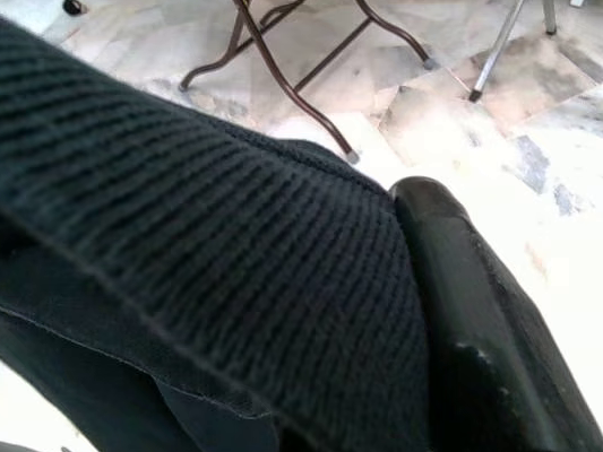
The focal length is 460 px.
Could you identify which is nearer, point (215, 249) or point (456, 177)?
point (215, 249)

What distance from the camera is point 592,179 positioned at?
1.000 metres

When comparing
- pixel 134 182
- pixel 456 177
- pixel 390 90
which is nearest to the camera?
pixel 134 182

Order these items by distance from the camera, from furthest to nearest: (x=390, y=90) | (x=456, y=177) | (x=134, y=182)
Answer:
(x=390, y=90), (x=456, y=177), (x=134, y=182)

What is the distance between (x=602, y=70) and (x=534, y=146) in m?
0.393

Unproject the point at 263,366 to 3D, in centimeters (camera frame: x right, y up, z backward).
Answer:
(-0.5, -2.0, -6.5)

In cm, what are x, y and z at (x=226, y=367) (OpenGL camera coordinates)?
(-1.0, -2.0, -6.4)

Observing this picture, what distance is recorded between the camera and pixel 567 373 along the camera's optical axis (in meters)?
0.077

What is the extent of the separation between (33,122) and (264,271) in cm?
3.7

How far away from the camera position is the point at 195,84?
1.401 m

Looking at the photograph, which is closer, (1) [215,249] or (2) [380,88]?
(1) [215,249]

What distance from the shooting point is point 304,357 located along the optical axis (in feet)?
0.223

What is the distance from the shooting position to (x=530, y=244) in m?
0.916

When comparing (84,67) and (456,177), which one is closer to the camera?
(84,67)

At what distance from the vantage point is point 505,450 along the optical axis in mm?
64

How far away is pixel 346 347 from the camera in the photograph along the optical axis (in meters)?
0.072

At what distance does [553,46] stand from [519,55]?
4.56 inches

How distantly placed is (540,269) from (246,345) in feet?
3.113

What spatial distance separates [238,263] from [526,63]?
1.467m

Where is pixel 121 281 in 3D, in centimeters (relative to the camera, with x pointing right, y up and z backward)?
(-2.3, -0.7, -5.9)

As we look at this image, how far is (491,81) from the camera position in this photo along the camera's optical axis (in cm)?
125.6

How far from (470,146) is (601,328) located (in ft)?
1.649

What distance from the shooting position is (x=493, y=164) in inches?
41.77
